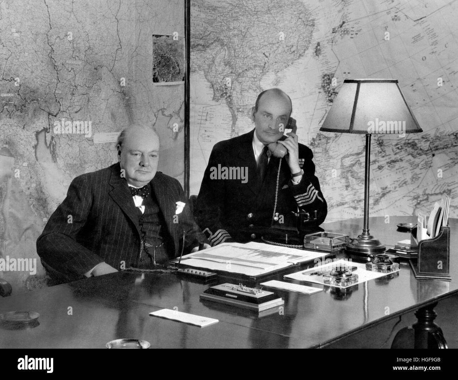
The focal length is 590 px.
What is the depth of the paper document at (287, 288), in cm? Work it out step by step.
Edges: (263, 282), (318, 292)
Physical size ≈ 17.9 cm
Size in the image = √((318 - 263)² + (292 - 282)²) = 56 px
Depth = focal length × physical size / size in the image = 590 × 17.9 / 56 = 188.6 cm
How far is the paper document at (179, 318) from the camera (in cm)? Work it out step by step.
Edges: (154, 311), (214, 324)
Physical size ≈ 16.4 cm
Size in the image = √((214 - 154)² + (324 - 311)²) = 61 px
Depth = focal length × physical size / size in the image = 590 × 16.4 / 61 = 158.6 cm
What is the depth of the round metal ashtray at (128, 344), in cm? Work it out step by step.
Edges: (106, 343), (150, 343)
Physical size ≈ 10.2 cm
Size in the image = 150 - 106 = 44 px
Depth = focal length × physical size / size in the image = 590 × 10.2 / 44 = 136.8 cm
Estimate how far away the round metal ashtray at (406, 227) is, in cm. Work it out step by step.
Edges: (396, 226), (416, 226)
Physical size ≈ 10.2 cm
Size in the image = 416 - 396 = 20 px
Depth = focal length × physical size / size in the image = 590 × 10.2 / 20 = 300.9 cm
